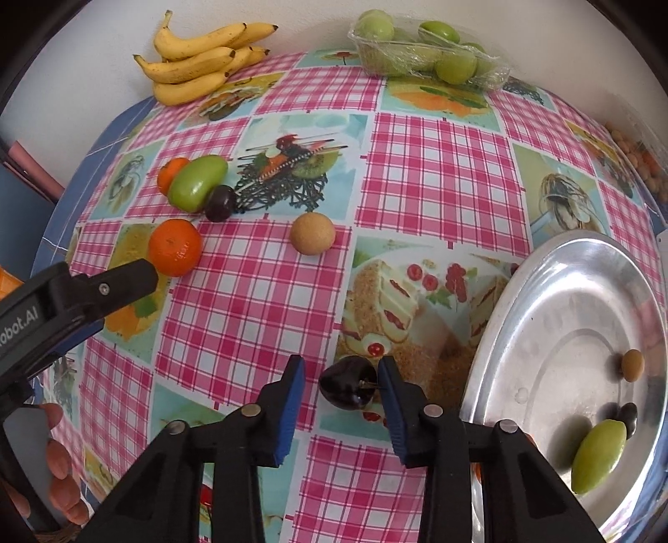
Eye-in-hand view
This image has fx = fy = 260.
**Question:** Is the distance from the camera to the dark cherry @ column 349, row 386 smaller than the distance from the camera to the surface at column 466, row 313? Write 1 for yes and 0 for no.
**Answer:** 1

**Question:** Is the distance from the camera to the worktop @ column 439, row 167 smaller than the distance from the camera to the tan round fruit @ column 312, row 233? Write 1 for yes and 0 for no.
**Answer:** 0

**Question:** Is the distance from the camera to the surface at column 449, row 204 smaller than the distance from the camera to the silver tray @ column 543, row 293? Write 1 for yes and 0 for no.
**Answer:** 0

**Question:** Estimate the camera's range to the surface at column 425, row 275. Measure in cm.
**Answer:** 14.4 cm

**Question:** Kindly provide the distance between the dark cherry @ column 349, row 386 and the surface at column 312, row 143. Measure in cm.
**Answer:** 18.4 cm

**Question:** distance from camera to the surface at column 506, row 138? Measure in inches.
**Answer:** 6.5 in

